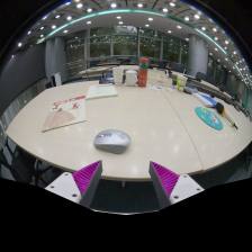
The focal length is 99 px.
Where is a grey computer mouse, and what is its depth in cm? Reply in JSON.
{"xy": [111, 140], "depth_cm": 24.0}
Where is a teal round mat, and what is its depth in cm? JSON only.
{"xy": [209, 117], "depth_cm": 40.2}
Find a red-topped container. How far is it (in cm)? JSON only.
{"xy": [143, 74], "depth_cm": 62.6}
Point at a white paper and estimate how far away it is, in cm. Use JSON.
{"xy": [101, 91], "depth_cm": 56.9}
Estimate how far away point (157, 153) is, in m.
0.25
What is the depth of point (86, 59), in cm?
387.8
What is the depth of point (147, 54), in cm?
419.6
